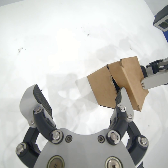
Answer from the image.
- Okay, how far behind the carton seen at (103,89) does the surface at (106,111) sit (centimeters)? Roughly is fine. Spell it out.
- five centimetres
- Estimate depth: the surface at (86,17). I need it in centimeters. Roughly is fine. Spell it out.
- twenty-three centimetres
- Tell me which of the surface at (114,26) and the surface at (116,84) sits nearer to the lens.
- the surface at (116,84)
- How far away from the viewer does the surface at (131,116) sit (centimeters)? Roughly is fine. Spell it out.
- eight centimetres
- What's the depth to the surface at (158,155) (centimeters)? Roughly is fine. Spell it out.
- twenty-five centimetres
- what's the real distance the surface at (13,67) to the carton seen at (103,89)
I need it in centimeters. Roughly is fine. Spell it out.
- nineteen centimetres
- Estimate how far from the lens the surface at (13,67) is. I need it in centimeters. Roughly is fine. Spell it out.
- fifteen centimetres
